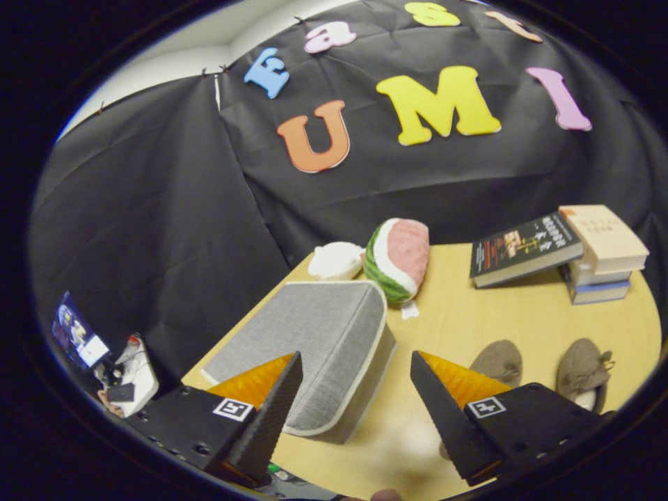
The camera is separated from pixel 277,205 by 1.02 metres.
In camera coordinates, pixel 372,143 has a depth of 0.69 metres.
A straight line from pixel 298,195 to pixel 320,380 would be 0.86 metres long.
